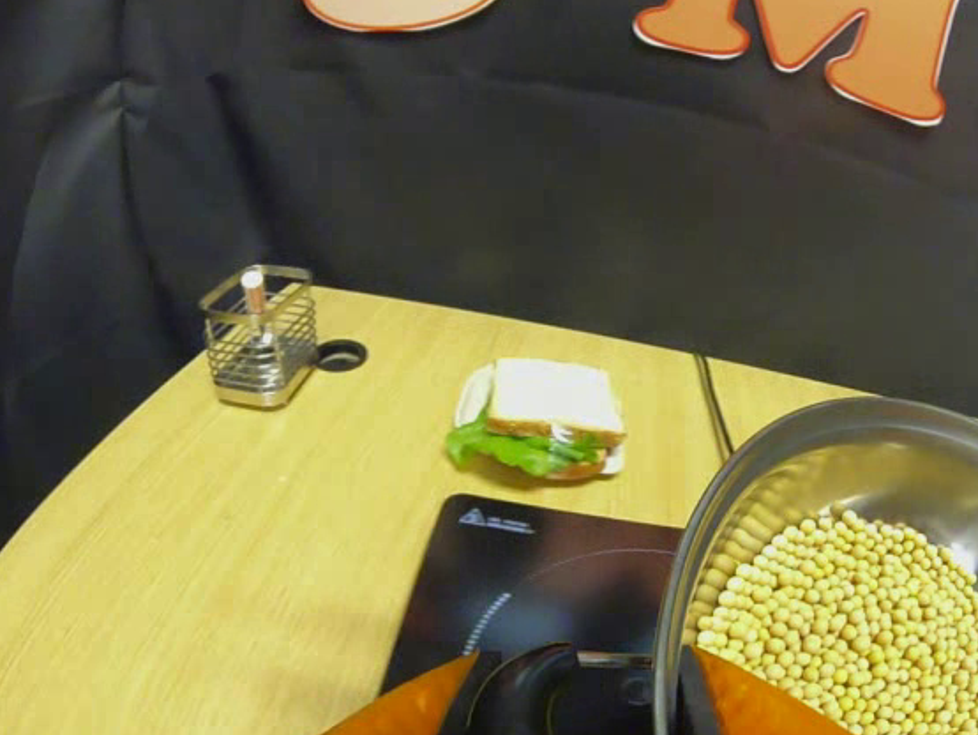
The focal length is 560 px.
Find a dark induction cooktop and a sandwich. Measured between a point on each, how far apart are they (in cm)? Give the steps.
Dark induction cooktop: at (537, 575), depth ≈ 30.8 cm
Sandwich: at (537, 416), depth ≈ 45.1 cm
Gap across the image ≈ 10.0 cm
Depth gap = 45.1 − 30.8 = 14.3 cm
Distance = √(gap across the image² + depth gap²) = √(10.0² + 14.3²) = 17.4 cm
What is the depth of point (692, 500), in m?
0.445
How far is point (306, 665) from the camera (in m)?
0.254
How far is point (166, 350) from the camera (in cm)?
62.9
